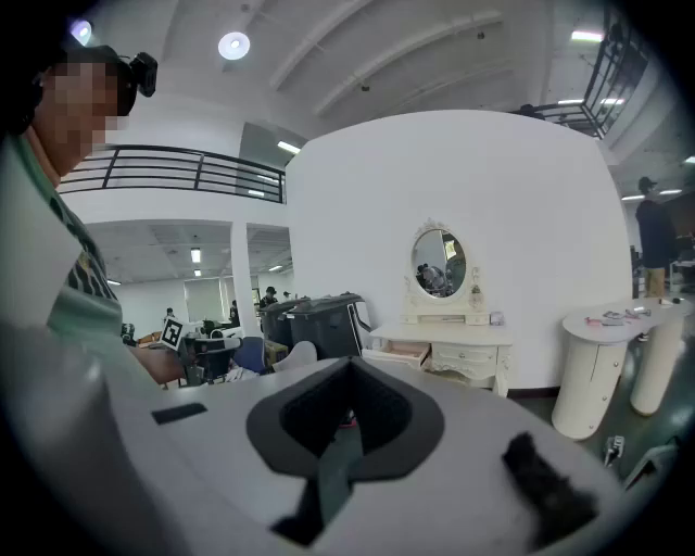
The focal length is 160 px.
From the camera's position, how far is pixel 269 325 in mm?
1780

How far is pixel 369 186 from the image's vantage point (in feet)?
5.477

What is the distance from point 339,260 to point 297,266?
102.8 cm

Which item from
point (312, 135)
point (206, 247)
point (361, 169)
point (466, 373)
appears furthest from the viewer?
point (312, 135)

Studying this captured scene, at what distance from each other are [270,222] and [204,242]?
72.25 inches

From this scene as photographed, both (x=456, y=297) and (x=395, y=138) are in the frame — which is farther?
(x=395, y=138)

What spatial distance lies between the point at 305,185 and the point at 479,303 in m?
2.804

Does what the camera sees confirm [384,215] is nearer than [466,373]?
No

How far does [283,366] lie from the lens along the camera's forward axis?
1192 mm

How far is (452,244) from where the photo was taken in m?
1.208

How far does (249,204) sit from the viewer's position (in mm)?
2364

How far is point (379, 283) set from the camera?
169.3cm

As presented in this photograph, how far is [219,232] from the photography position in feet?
8.478

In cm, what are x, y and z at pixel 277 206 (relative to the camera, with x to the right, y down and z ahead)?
(-136.7, -129.0, 274.4)

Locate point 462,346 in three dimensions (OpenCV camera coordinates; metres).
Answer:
(0.662, 0.422, 0.836)

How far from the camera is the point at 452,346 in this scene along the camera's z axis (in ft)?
2.895

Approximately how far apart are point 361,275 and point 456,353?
1.230 metres
